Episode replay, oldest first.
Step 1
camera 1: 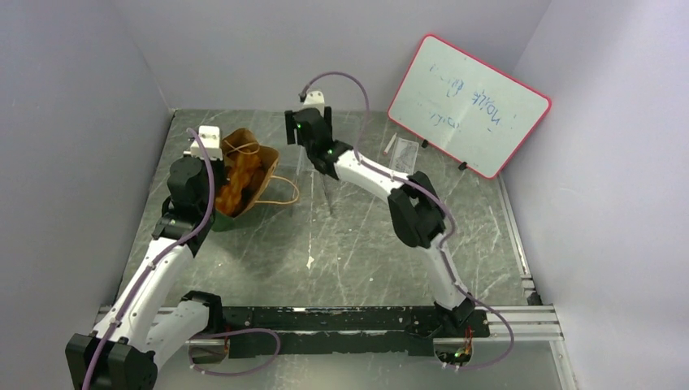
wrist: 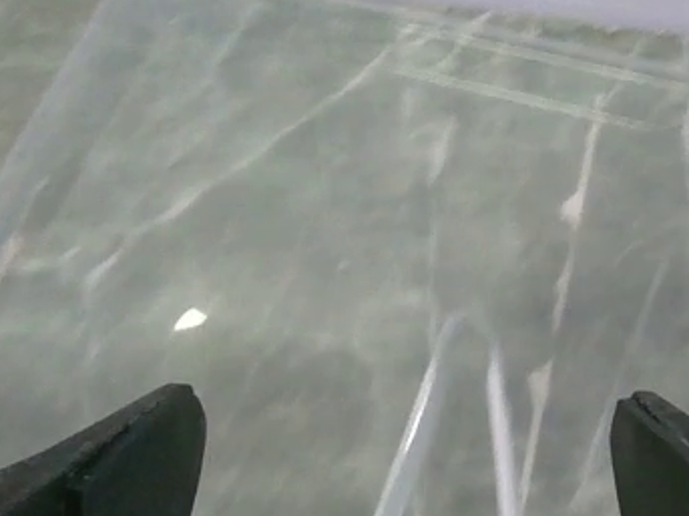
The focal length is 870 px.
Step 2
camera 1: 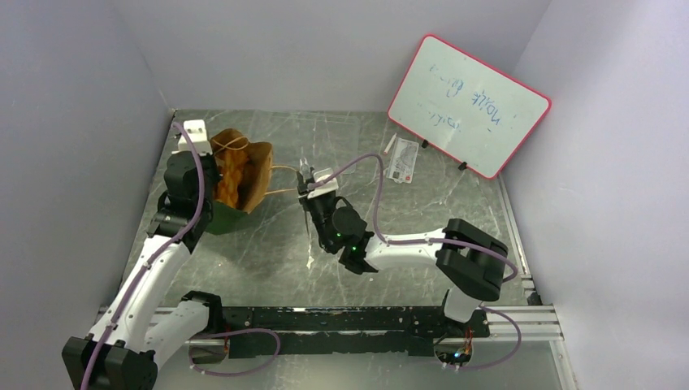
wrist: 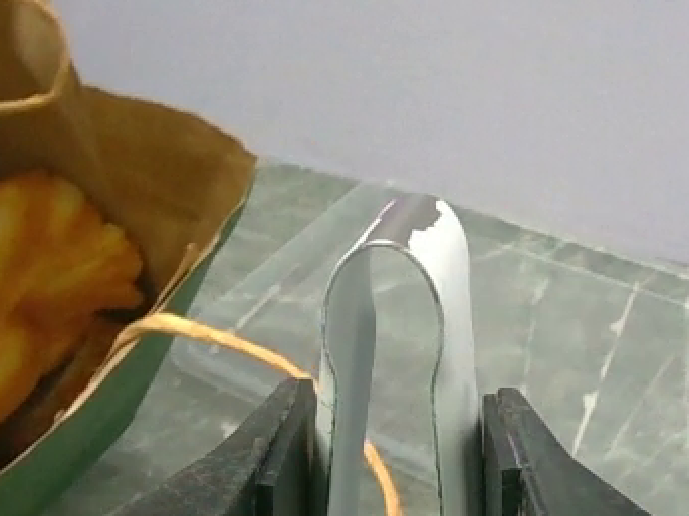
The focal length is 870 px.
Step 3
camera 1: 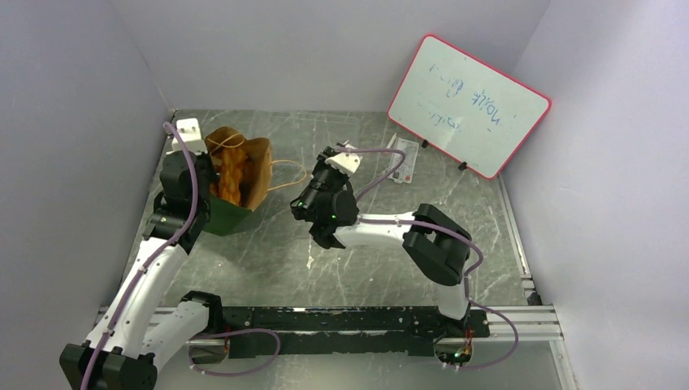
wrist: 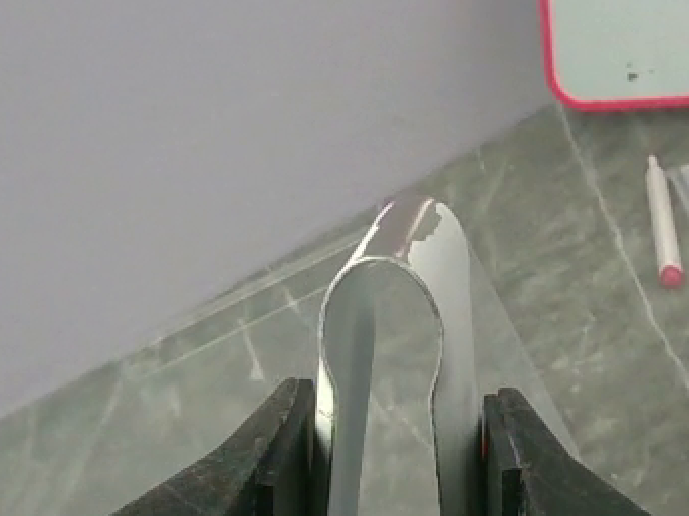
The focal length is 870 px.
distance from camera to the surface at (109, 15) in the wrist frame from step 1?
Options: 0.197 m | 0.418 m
0.418 m
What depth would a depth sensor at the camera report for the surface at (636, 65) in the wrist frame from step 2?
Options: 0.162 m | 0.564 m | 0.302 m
0.564 m
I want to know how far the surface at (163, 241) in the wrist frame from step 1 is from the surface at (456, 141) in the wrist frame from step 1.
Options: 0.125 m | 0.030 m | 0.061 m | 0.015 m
0.125 m
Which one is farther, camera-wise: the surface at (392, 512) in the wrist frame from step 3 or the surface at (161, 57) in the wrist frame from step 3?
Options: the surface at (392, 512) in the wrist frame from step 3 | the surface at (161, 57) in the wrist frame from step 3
the surface at (161, 57) in the wrist frame from step 3
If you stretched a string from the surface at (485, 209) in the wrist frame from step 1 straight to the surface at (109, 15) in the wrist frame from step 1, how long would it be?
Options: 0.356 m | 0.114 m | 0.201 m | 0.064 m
0.201 m
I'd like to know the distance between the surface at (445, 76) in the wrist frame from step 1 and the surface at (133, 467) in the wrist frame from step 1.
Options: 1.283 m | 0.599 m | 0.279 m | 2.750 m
0.279 m
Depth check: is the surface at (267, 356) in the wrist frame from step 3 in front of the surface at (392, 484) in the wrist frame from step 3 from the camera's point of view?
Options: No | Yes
No
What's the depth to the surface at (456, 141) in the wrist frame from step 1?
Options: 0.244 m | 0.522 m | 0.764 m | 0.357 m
0.357 m
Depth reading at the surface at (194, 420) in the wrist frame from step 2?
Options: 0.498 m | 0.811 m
0.498 m
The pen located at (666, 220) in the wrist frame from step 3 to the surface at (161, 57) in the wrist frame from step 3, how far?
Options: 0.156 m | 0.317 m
0.317 m
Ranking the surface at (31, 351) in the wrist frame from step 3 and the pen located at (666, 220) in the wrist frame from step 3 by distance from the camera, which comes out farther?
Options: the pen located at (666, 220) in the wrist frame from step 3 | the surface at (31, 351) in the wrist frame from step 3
the surface at (31, 351) in the wrist frame from step 3
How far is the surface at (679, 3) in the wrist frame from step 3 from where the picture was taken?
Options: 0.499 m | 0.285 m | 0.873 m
0.499 m
